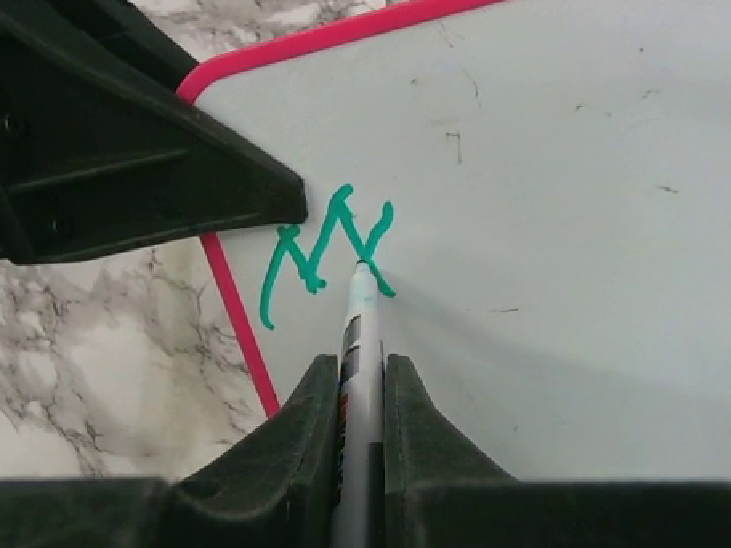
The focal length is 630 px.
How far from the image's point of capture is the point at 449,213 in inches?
6.81

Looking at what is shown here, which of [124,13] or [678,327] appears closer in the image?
[678,327]

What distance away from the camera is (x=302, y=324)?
19.9 cm

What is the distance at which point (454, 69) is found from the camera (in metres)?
0.16

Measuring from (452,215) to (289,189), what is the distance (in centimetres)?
4.6

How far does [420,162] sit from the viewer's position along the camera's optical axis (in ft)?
0.56

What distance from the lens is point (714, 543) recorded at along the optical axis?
0.03 meters

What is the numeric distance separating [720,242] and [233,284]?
0.14 metres

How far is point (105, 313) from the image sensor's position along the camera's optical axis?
0.43 metres

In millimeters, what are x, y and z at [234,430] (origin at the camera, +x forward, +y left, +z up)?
(367, 76, -91)

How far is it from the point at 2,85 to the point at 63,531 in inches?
6.64

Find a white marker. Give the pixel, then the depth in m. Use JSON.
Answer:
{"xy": [359, 366], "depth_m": 0.134}

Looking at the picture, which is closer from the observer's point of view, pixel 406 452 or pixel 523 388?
pixel 406 452

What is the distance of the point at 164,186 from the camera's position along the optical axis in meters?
0.18

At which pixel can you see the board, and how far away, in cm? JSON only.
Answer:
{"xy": [648, 223], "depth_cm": 15.9}

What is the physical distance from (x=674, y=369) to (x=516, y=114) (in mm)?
85

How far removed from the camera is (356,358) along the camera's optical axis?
0.14 m

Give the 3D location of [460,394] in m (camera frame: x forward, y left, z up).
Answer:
(0.196, -0.030, -0.038)

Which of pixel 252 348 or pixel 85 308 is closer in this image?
pixel 252 348
